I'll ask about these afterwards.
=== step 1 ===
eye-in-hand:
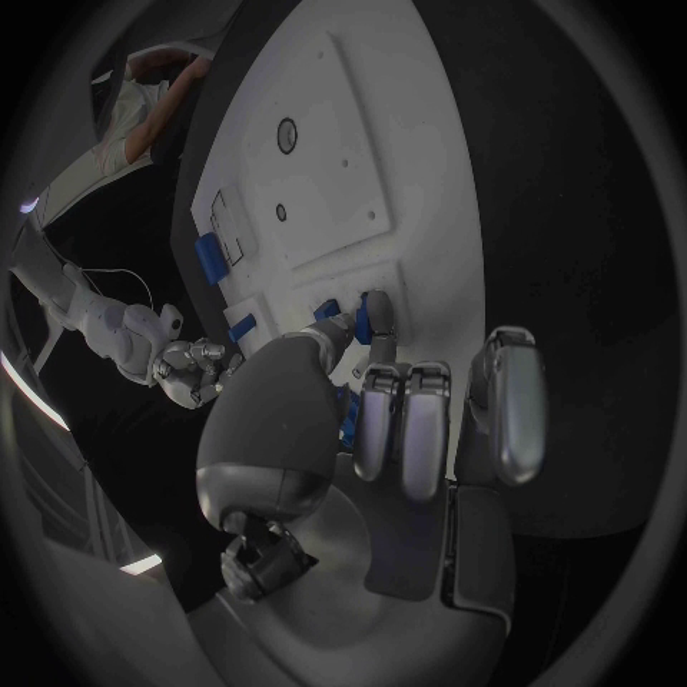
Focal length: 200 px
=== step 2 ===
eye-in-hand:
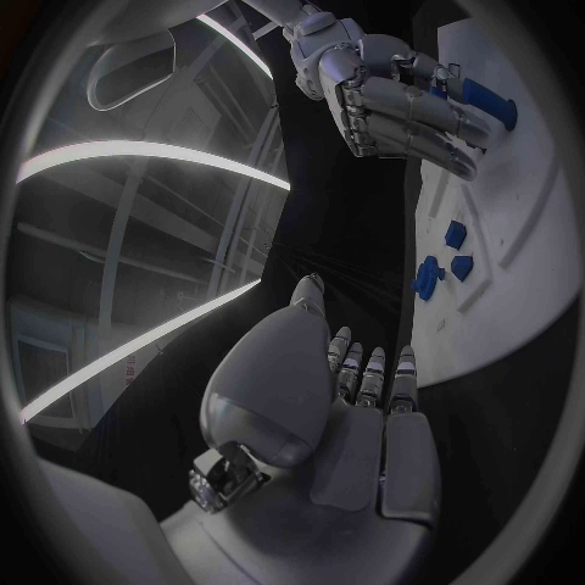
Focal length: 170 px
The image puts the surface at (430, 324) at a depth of 17.7 cm.
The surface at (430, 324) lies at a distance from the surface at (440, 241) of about 9.8 cm.
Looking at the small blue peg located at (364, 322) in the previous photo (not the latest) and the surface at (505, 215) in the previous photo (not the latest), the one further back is the small blue peg located at (364, 322) in the previous photo (not the latest).
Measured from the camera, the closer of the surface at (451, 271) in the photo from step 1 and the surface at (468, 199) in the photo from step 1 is the surface at (468, 199) in the photo from step 1.
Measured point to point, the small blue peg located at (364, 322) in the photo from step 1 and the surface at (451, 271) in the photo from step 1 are 6.1 cm apart.
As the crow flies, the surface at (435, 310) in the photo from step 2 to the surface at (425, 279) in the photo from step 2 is 4.3 cm.
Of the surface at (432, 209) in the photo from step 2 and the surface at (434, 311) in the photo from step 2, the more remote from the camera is the surface at (432, 209) in the photo from step 2.
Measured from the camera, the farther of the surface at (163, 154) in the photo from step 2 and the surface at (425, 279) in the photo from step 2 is the surface at (163, 154) in the photo from step 2.
